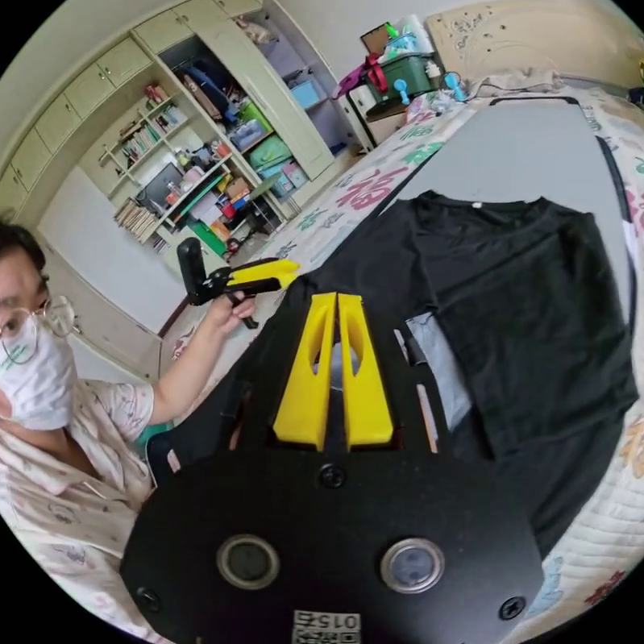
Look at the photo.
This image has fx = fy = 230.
**Could you estimate how far the surface at (211, 195) is from the camera?**
about 2.99 m

**Guess how far the surface at (303, 147) is from the lens.**
about 2.89 m

**Which has the larger depth value, the surface at (164, 267) or the surface at (201, 143)?**
the surface at (164, 267)

**what is distance of the surface at (385, 155) to the camera**
about 1.02 m

**Does the camera see the surface at (290, 192) at a greater distance than the surface at (243, 143)? Yes or no?**
yes

**What is the true 3D distance from the surface at (164, 267) to the surface at (290, 192)?**
about 2.59 m

